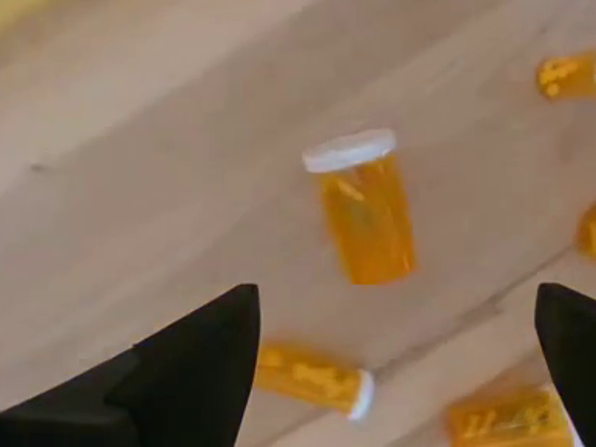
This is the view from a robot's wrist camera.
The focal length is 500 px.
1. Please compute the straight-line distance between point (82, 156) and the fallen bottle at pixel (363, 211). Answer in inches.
5.4in.
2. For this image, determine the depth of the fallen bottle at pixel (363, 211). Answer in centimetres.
23.0cm.
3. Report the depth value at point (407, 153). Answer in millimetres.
261mm.
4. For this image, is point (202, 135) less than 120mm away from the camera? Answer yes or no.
No.
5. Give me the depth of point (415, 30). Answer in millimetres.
248mm.
